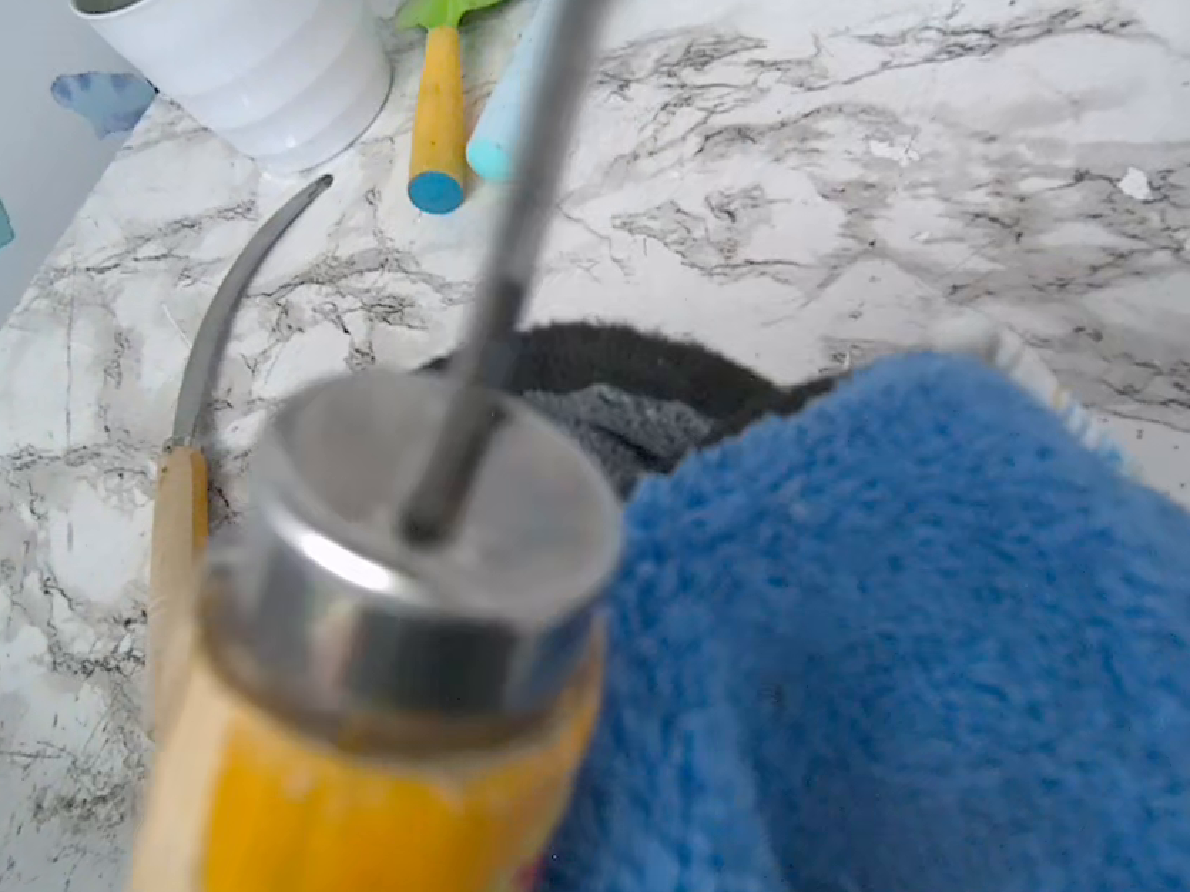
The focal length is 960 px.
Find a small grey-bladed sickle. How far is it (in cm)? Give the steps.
Location: (268, 232)
Edges: (172, 424), (295, 194)
Apparent size = √((295 − 172)² + (424 − 194)²) = 261 px
Real size ≈ 13.1 cm
Distance = focal length × real size ÷ apparent size = 960 × 13.1 ÷ 261 = 48.2 cm
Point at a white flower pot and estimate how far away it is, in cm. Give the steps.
Location: (268, 54)
Edges: (130, 64), (382, 45)
Apparent size = √((382 − 130)² + (64 − 45)²) = 253 px
Real size ≈ 12.1 cm
Distance = focal length × real size ÷ apparent size = 960 × 12.1 ÷ 253 = 45.9 cm
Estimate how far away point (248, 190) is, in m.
0.534
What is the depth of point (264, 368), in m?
0.452
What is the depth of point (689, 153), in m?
0.403
